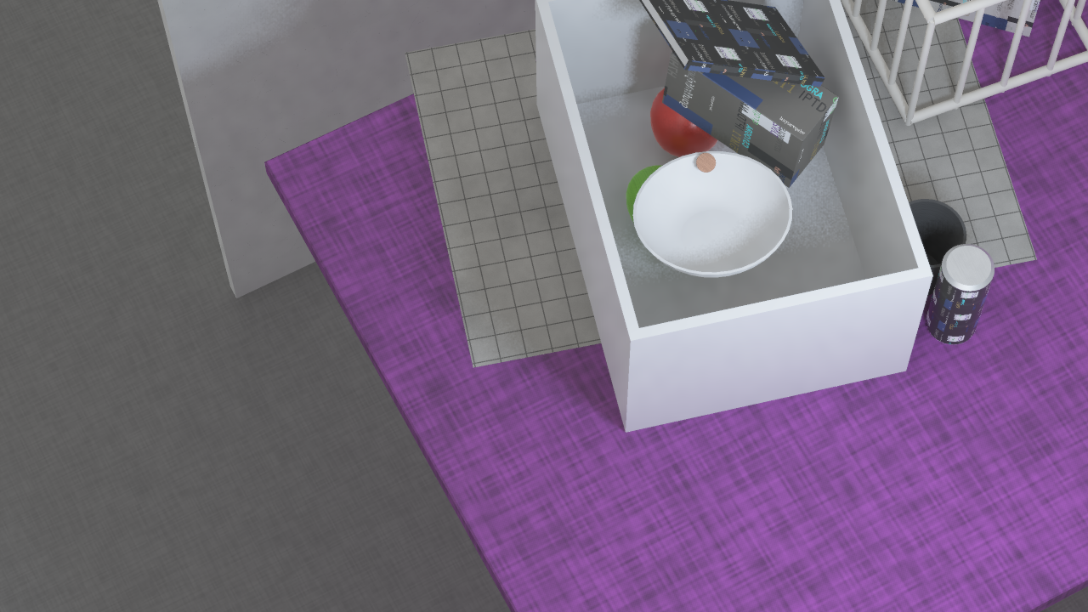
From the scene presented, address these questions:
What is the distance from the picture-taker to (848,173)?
9.001 feet

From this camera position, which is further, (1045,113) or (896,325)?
(1045,113)

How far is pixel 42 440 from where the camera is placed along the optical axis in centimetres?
354.0

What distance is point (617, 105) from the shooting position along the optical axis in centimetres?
286.2

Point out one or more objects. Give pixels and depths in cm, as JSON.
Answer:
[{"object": "can", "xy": [960, 293], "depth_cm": 262.8}, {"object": "coin", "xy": [705, 162], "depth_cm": 266.8}]

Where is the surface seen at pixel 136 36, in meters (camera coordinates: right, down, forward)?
(-0.593, -0.391, 3.819)

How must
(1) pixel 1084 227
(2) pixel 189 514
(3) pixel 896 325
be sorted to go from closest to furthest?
(3) pixel 896 325, (1) pixel 1084 227, (2) pixel 189 514

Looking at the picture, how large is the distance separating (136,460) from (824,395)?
1173 mm

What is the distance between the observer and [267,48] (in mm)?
3142

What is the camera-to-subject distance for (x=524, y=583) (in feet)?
8.610

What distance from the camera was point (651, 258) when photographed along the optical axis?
278.0 centimetres

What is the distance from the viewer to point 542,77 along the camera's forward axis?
2.757 meters

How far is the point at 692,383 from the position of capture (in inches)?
103.29

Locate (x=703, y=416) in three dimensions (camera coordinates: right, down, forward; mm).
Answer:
(164, 113, 2703)

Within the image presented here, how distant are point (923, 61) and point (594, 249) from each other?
41.1 cm

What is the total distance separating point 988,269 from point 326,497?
117.9 cm

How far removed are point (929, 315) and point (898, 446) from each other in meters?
0.143

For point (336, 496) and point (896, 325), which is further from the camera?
point (336, 496)
